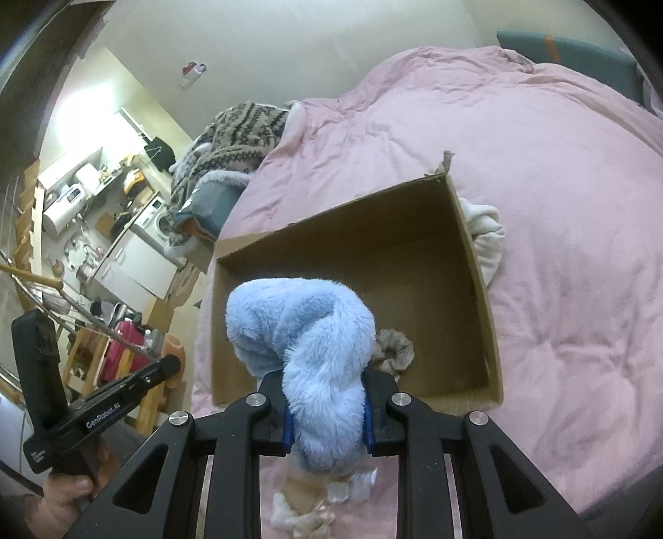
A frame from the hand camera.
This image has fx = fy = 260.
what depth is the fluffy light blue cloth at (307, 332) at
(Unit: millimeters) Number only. 96
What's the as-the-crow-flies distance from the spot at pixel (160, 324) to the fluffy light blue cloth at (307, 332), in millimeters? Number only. 2289
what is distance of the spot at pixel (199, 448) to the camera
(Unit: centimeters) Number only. 6.3
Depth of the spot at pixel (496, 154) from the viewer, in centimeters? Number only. 36.6
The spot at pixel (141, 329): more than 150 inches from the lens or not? No
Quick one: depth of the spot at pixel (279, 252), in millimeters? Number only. 297
